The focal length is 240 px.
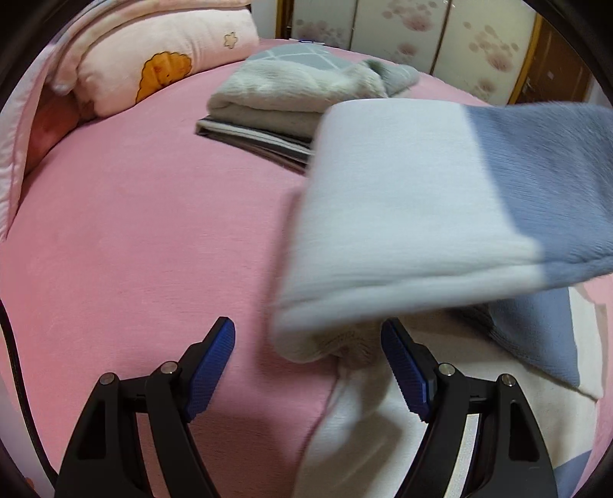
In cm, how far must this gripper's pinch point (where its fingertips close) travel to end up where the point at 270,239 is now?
5.9

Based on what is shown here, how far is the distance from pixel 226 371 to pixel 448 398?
0.325 feet

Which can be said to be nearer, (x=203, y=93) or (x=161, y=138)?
(x=161, y=138)

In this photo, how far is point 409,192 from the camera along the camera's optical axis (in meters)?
0.079

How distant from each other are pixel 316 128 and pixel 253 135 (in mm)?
63

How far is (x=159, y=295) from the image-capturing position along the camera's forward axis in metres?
0.125

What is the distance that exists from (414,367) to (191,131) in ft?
1.037

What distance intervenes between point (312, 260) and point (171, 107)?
411 mm

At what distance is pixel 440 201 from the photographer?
7.4cm

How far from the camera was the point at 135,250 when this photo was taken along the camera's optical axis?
5.54 inches

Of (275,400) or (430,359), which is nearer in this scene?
(430,359)

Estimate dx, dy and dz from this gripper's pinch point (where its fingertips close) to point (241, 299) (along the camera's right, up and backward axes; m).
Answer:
(-0.036, 0.012, -0.001)

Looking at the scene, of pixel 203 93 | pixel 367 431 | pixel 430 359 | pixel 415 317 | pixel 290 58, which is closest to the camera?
pixel 430 359

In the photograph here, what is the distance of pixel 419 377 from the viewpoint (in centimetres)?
6.3

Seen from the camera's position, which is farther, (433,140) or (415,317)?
(415,317)

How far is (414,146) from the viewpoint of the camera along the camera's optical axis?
0.296 feet

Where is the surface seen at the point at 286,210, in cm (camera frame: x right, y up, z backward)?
(-1.4, 3.6, -17.1)

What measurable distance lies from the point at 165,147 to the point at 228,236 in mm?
170

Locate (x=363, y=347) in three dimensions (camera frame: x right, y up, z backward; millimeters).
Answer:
(29, -43, -109)

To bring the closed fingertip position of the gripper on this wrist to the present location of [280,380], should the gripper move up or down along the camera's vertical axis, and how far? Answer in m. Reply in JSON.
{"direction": "down", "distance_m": 0.025}

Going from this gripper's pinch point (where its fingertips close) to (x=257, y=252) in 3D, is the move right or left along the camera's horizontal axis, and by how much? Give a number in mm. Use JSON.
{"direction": "left", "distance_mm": 30}

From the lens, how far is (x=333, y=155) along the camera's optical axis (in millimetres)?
101

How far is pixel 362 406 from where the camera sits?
0.322ft

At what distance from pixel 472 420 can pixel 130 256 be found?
10.10 inches

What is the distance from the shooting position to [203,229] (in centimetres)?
15.6

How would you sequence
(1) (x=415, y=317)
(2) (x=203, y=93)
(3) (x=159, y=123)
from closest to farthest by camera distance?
(1) (x=415, y=317)
(3) (x=159, y=123)
(2) (x=203, y=93)

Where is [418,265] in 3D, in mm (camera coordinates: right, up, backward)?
(34, -2, -66)
